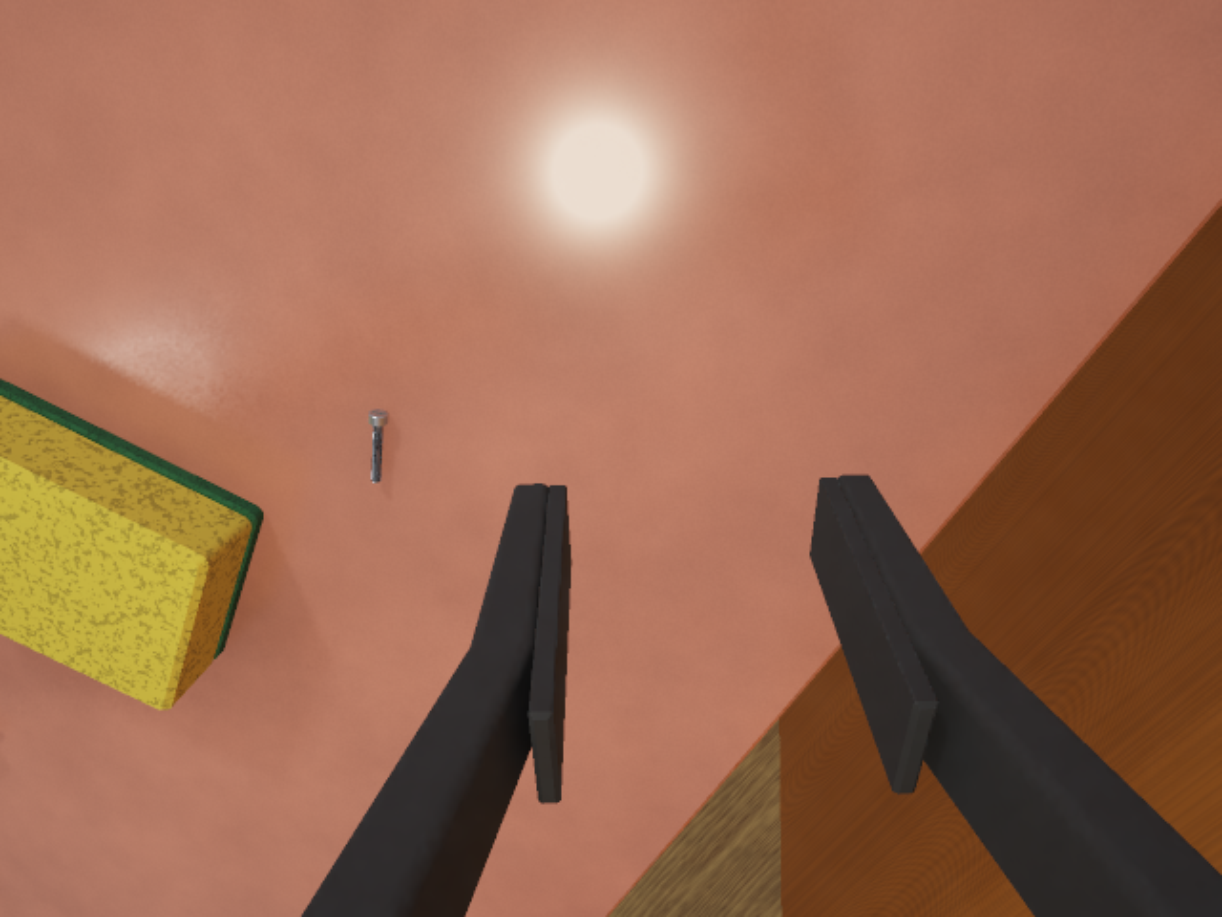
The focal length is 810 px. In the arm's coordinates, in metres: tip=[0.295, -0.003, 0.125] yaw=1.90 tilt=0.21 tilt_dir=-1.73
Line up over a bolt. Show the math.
Bolt: pixel (377, 425)
Where the gripper would land: (730, 293)
Error right in the image ≈ -0.099 m
Error up in the image ≈ -0.039 m
Image right, in the arm's axes = (cos(yaw), sin(yaw)) = (cos(1.90), sin(1.90)) = (-0.323, 0.946)
Image up, in the arm's axes = (-sin(yaw), cos(yaw)) = (-0.946, -0.323)
Move = error right × image right + error up × image up = -0.099 × (-0.323, 0.946) + (-0.039) × (-0.946, -0.323) = (0.069, -0.081) m
Target = tip + move = (0.295, -0.003) + (0.069, -0.081) = (0.364, -0.084) m
Distance to move = √(0.069² + (-0.081)²) = 0.106 m
Lined up before moving (within 0.02 m)? 0.106 ≥ 0.02, so no
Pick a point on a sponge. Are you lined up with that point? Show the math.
Sponge: pixel (115, 553)
Where the gripper would land: (730, 293)
Error right in the image ≈ -0.175 m
Error up in the image ≈ -0.072 m
Image right, in the arm's axes = (cos(yaw), sin(yaw)) = (cos(1.90), sin(1.90)) = (-0.323, 0.946)
Image up, in the arm's axes = (-sin(yaw), cos(yaw)) = (-0.946, -0.323)
Move = error right × image right + error up × image up = -0.175 × (-0.323, 0.946) + (-0.072) × (-0.946, -0.323) = (0.125, -0.142) m
Target = tip + move = (0.295, -0.003) + (0.125, -0.142) = (0.420, -0.145) m
Distance to move = √(0.125² + (-0.142)²) = 0.189 m
Lined up (within 0.02 m)? 0.189 ≥ 0.02, so no
